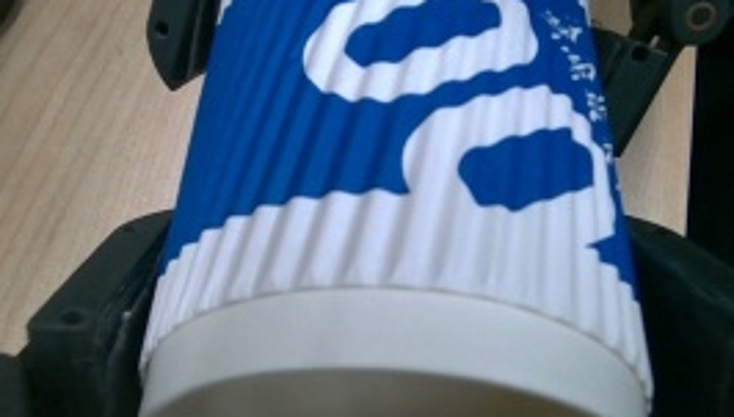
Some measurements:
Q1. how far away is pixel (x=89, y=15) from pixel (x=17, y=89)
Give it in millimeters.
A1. My estimate is 34 mm.

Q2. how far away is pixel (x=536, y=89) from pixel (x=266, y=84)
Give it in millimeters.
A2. My estimate is 30 mm.

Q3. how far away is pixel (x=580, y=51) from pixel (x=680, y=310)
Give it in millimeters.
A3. My estimate is 34 mm.

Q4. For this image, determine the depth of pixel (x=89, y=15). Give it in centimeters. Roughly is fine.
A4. 19 cm.

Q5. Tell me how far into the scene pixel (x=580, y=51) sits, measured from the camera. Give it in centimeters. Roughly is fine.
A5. Depth: 7 cm.

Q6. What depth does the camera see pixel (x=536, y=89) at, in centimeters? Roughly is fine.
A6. That's 7 cm.

